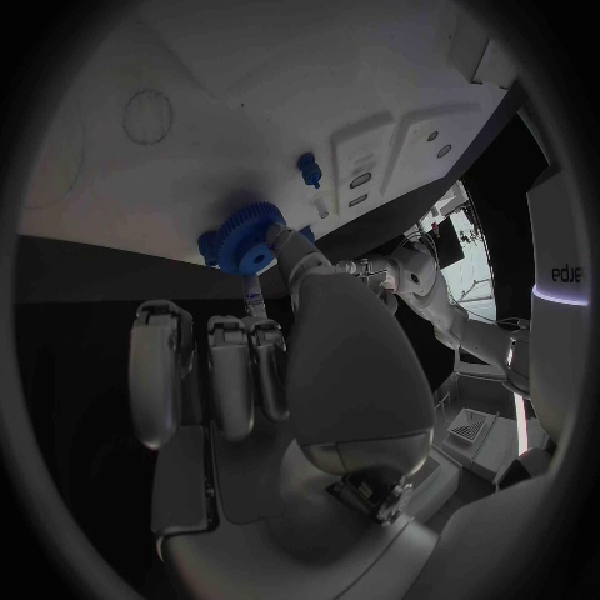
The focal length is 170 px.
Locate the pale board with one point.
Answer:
[188, 114]

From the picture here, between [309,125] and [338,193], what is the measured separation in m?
0.08

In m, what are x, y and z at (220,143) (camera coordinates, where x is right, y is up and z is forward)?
(-0.040, 0.067, 0.070)

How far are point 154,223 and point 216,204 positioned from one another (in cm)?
4.8

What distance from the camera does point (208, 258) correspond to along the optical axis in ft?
0.43

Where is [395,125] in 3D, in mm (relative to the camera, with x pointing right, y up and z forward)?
(76, 105, 89)

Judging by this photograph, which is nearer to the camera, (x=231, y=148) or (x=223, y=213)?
(x=231, y=148)

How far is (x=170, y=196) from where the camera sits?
8.1 cm

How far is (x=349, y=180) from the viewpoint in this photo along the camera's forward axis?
0.14 m

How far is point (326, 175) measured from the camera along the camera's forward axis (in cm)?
13.3

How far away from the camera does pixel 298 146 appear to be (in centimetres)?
9.5

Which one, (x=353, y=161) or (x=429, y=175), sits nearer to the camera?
(x=353, y=161)

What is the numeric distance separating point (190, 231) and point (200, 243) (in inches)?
0.49

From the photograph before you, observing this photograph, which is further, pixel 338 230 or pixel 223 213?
pixel 338 230

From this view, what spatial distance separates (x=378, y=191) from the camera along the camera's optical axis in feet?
0.59

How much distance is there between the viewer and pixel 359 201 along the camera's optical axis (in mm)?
187

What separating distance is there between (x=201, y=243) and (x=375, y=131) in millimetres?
155

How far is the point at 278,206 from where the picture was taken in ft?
0.49
